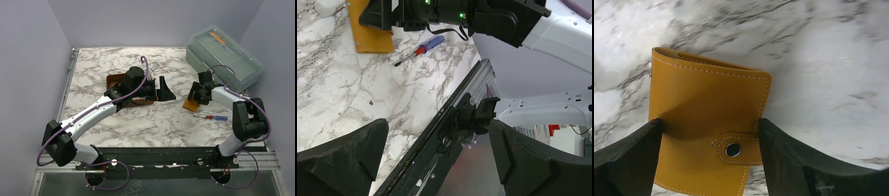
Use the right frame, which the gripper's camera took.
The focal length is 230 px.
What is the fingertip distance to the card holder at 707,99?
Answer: 2.3 cm.
